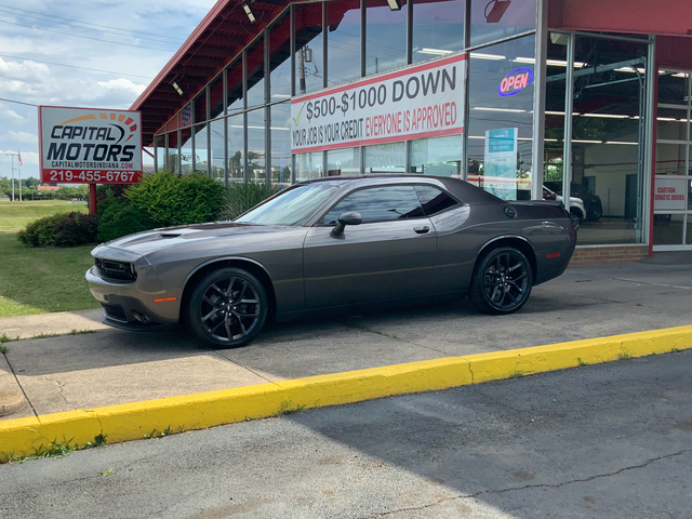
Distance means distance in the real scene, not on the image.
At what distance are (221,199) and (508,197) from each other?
7.39m

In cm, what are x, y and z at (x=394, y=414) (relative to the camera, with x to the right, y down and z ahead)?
(31, 100, 433)

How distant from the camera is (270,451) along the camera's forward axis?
12.3ft

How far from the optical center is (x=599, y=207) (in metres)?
11.6

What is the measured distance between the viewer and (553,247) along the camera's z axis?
7246 millimetres

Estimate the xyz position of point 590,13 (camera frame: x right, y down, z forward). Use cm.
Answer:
(378, -380, 1041)

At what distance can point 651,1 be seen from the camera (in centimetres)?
988

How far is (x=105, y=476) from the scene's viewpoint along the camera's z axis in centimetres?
345

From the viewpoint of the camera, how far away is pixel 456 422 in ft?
13.6

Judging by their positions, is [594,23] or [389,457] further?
[594,23]

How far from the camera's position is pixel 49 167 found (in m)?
18.2

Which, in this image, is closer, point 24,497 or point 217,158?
point 24,497

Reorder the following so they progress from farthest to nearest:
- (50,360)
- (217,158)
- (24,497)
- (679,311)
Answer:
(217,158)
(679,311)
(50,360)
(24,497)

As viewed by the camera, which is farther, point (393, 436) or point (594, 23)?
point (594, 23)

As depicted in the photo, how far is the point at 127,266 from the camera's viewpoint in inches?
219

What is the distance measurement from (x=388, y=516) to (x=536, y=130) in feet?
28.9

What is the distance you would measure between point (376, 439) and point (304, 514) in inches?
37.8

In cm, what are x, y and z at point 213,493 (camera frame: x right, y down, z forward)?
(-63, 112, 321)

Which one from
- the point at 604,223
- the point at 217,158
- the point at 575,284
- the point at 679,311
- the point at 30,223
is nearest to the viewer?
the point at 679,311

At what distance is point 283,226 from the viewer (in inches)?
242

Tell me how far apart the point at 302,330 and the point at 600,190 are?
7.27m

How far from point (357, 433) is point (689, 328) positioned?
3751mm

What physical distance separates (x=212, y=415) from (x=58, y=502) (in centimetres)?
116
